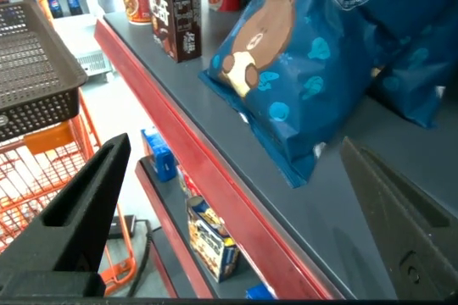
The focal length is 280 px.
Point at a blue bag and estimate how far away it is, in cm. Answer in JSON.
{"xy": [300, 47], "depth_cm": 24.2}
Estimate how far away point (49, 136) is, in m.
0.504
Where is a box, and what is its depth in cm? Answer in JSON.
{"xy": [176, 19], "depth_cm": 37.5}
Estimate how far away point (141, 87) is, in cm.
40.3
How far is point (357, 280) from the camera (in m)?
0.194
